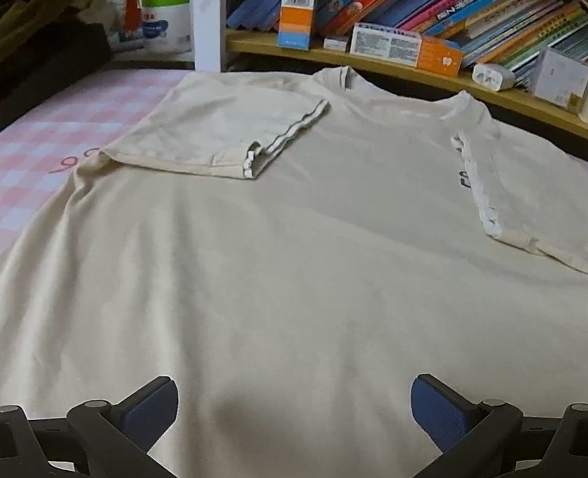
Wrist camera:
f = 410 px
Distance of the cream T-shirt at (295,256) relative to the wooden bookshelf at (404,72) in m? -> Just about 0.354 meters.
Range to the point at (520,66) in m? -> Looks like 0.484 meters.
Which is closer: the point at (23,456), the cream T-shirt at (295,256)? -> Going with the point at (23,456).
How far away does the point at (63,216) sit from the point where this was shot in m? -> The camera is 0.263 meters from the point at (63,216).
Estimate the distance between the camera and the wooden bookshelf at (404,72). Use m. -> It's 0.484 meters away.
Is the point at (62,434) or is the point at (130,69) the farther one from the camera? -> The point at (130,69) is deeper.
